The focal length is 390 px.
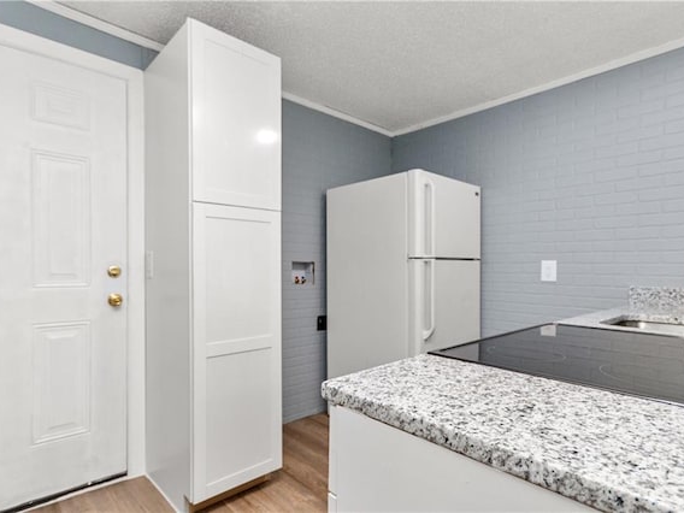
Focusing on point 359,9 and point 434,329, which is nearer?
point 359,9

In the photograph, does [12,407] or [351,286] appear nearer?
[12,407]

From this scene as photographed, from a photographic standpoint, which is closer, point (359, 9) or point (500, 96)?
point (359, 9)

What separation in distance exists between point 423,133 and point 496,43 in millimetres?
1172

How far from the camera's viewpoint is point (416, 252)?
235 cm

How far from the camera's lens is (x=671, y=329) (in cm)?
174

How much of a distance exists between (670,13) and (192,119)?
7.34ft

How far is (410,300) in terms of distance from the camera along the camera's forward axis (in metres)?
2.36

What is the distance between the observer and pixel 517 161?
8.84ft

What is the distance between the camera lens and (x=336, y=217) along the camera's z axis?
2.77 meters

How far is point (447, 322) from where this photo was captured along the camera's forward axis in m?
2.52

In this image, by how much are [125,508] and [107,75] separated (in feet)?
6.57

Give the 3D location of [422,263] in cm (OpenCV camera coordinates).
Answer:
(48, 4, 236)

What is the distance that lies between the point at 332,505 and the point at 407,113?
2852 mm

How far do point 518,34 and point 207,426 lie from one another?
239cm

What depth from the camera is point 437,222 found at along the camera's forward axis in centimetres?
246

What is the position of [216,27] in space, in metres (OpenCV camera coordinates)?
(-0.63, -1.14, 1.93)

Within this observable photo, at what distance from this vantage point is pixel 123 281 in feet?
6.30

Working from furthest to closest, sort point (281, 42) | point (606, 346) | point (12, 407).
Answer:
point (281, 42)
point (12, 407)
point (606, 346)

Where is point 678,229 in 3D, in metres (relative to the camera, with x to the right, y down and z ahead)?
(1.73, -0.14, 2.07)

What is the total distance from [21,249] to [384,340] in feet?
6.29

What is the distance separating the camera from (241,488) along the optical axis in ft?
5.94

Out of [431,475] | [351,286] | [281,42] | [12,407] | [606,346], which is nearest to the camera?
[431,475]
